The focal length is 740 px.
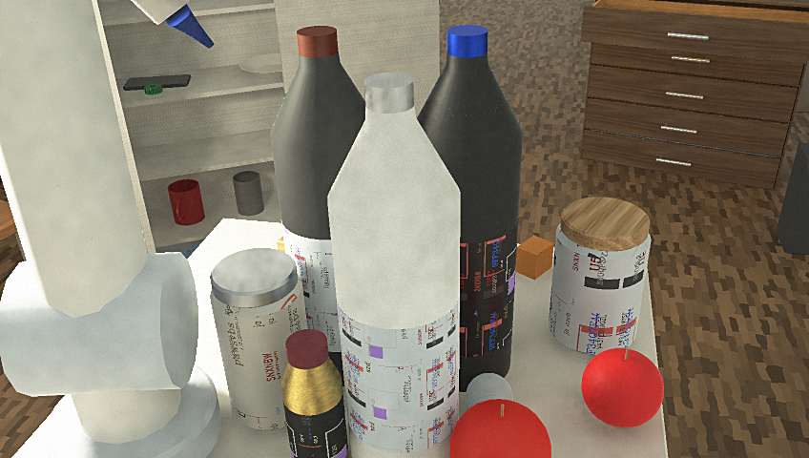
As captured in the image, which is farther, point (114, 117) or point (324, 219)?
point (324, 219)

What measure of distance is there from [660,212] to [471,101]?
1875 millimetres

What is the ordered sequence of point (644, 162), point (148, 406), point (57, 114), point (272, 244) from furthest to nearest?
point (644, 162), point (272, 244), point (148, 406), point (57, 114)

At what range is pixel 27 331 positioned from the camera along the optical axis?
0.508 meters

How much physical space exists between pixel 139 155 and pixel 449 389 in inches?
58.99

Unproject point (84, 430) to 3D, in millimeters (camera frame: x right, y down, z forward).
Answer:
(-251, 158, 577)

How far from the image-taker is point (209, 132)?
1.910 metres

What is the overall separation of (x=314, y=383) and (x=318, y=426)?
0.125 ft

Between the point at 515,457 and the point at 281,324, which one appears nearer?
the point at 515,457

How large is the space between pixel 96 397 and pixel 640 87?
85.74 inches

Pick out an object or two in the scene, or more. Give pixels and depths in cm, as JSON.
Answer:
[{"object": "jar", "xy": [598, 274], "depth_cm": 64.4}, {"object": "bottle", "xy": [397, 281], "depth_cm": 46.8}]

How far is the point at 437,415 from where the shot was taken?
1.764ft

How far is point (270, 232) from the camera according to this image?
0.915 m

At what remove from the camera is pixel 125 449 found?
0.563 metres

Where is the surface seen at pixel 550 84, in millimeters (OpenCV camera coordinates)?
(657, -649, 3303)

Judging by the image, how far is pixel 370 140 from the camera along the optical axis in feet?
1.478

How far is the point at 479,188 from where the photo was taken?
0.556 meters

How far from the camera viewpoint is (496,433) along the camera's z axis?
522mm
